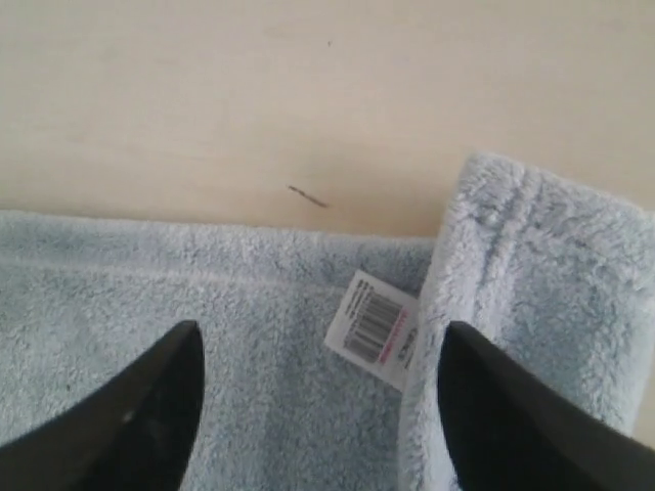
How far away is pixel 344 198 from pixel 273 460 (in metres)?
0.098

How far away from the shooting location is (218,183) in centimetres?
20.2

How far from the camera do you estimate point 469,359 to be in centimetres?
10.0

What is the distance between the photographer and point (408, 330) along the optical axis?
0.177 meters

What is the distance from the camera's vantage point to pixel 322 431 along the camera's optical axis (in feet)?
0.590

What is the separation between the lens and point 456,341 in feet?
0.352

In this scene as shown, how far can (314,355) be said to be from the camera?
0.184m

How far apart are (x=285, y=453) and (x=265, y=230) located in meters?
0.081

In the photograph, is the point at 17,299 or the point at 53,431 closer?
the point at 53,431

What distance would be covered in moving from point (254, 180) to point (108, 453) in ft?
0.453

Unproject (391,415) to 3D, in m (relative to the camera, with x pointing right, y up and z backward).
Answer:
(0.023, -0.066, -0.175)

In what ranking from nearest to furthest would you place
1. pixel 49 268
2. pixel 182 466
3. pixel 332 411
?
pixel 182 466 → pixel 332 411 → pixel 49 268

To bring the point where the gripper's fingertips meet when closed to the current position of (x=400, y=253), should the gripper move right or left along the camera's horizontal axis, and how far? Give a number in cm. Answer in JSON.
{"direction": "right", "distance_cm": 2.7}

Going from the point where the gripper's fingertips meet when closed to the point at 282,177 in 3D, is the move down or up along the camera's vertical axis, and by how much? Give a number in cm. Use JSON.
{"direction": "up", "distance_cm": 5.0}

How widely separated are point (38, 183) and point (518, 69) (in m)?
0.200

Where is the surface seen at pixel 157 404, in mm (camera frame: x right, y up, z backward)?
(-30, -31, -89)

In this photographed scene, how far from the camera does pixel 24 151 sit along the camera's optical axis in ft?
0.733

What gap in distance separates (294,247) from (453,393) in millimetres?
96

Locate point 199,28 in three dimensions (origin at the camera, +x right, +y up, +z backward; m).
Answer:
(-0.053, 0.082, -0.212)

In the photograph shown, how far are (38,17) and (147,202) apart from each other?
4.14 inches

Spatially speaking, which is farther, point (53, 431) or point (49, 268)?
point (49, 268)

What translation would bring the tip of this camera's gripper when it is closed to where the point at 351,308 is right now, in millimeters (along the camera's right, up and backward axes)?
(10, 1, -63)

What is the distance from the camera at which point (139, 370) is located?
0.296 feet

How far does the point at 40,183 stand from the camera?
0.220 m

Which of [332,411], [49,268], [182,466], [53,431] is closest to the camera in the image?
[53,431]

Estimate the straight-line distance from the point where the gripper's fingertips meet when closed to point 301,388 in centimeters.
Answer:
7.0

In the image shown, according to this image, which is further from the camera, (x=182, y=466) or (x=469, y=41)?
(x=469, y=41)
